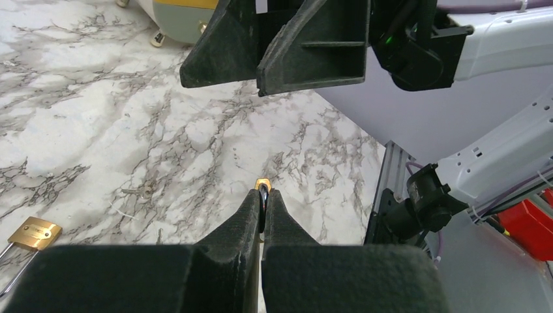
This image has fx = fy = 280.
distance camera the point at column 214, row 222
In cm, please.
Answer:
~37.2 cm.
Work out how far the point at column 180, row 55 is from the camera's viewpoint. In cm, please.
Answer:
~56.1 cm.
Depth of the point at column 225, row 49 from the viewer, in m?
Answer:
~0.199 m.
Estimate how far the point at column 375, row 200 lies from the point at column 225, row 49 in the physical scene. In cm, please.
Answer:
~48.2 cm.
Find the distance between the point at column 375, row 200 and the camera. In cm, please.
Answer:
~58.5 cm.
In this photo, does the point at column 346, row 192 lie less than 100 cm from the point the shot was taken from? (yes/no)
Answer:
Yes.
